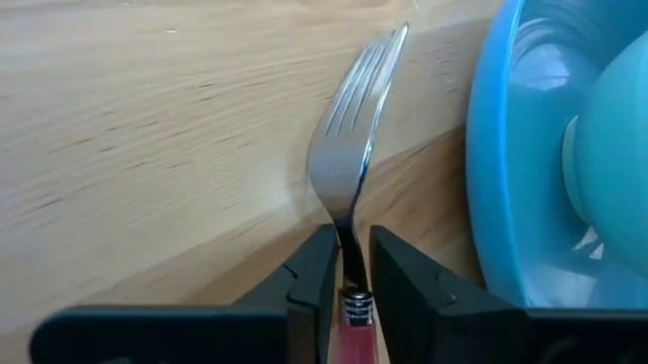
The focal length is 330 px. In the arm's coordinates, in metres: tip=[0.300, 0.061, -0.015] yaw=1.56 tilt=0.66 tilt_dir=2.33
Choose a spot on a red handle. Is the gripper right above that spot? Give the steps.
Red handle: pixel (354, 299)
Going straight down, the gripper lands at: (356, 242)
Gap right in the image ≈ -0.004 m
Gap up in the image ≈ -0.018 m
Image right, in the arm's axes = (cos(yaw), sin(yaw)) = (cos(1.56), sin(1.56)) = (0.011, 1.000)
Image up, in the arm's axes = (-sin(yaw), cos(yaw)) = (-1.000, 0.011)
Move = gap right × image right + gap up × image up = -0.004 × (0.011, 1.000) + (-0.018) × (-1.000, 0.011) = (0.018, -0.004) m
New position = tip + move = (0.300, 0.061) + (0.018, -0.004) = (0.318, 0.057) m
Distance to move = √(0.018² + (-0.004)²) = 0.018 m
Lined up (within 0.02 m)? 0.018 < 0.02, so yes
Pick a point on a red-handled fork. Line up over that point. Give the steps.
Red-handled fork: pixel (354, 152)
Going straight down, the gripper lands at: (356, 242)
Gap right in the image ≈ -0.002 m
Gap up in the image ≈ 0.029 m
Image right, in the arm's axes = (cos(yaw), sin(yaw)) = (cos(1.56), sin(1.56)) = (0.011, 1.000)
Image up, in the arm's axes = (-sin(yaw), cos(yaw)) = (-1.000, 0.011)
Move = gap right × image right + gap up × image up = -0.002 × (0.011, 1.000) + 0.029 × (-1.000, 0.011) = (-0.029, -0.002) m
New position = tip + move = (0.300, 0.061) + (-0.029, -0.002) = (0.271, 0.059) m
Distance to move = √((-0.029)² + (-0.002)²) = 0.029 m
Lined up to begin with (within 0.02 m)? 0.029 ≥ 0.02, so no
